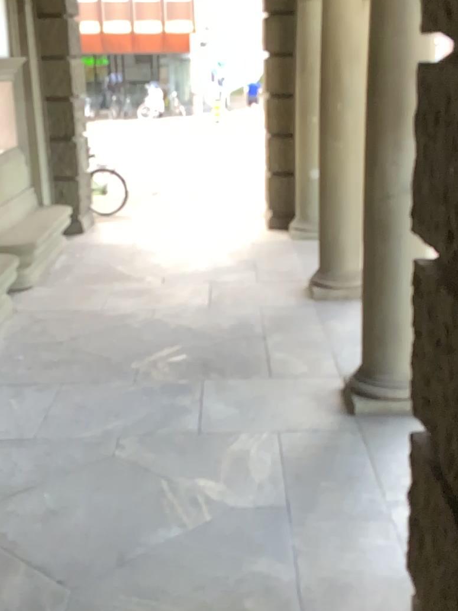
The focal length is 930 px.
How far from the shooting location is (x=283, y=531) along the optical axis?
4481mm

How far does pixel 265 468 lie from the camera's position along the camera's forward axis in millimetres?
4995

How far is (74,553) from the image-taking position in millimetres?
4351

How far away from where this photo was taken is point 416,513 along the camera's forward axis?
2.56 m
